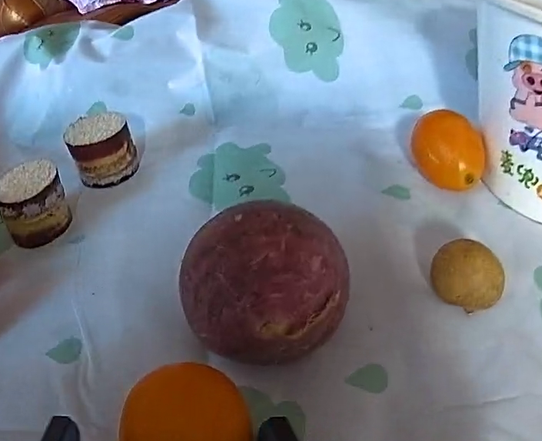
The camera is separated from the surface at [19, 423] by 12.9 centimetres.
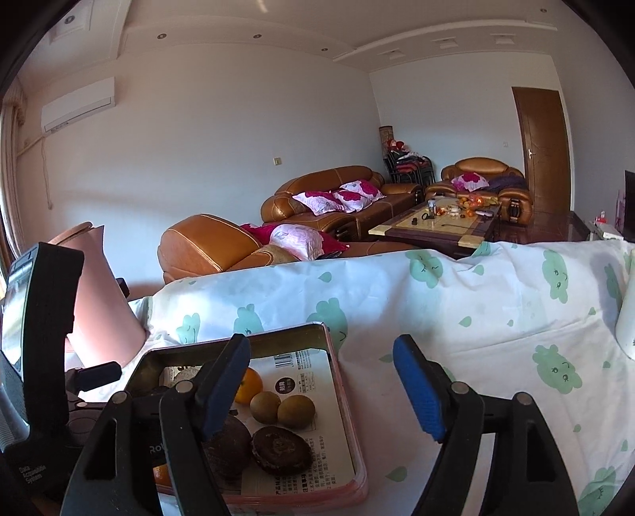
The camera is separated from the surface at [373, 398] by 17.6 centimetres.
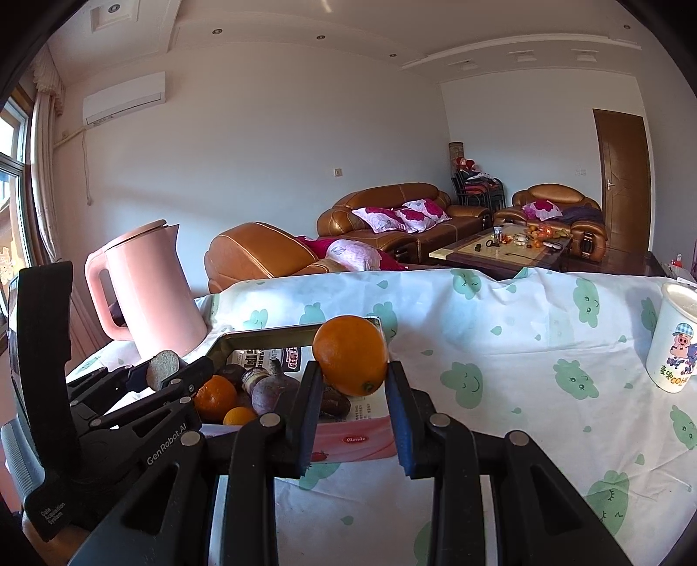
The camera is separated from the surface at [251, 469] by 5.4 centimetres.
